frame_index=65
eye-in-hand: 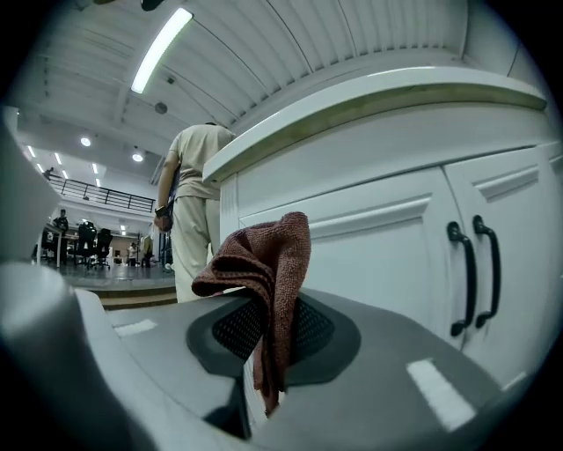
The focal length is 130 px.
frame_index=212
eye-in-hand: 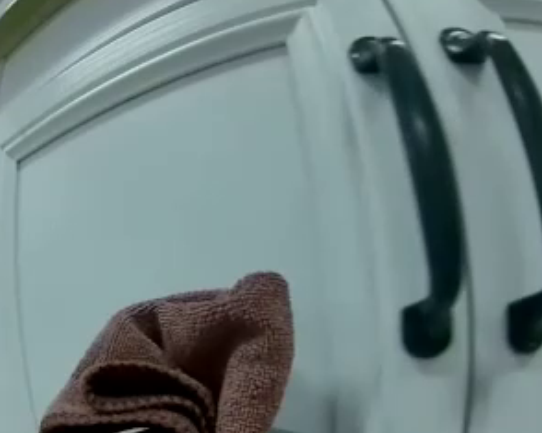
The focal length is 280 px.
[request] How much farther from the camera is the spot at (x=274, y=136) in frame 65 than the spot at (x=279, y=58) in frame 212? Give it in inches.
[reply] 1.8
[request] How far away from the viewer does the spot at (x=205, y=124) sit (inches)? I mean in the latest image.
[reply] 5.1
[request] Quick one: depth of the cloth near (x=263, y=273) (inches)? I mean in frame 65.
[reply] 3.5
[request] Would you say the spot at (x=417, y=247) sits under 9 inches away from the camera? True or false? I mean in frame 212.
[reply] True
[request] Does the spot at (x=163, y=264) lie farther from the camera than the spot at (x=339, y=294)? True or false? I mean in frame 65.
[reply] True
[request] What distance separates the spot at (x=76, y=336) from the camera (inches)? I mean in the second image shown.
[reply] 4.7
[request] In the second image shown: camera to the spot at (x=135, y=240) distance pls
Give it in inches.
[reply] 4.9
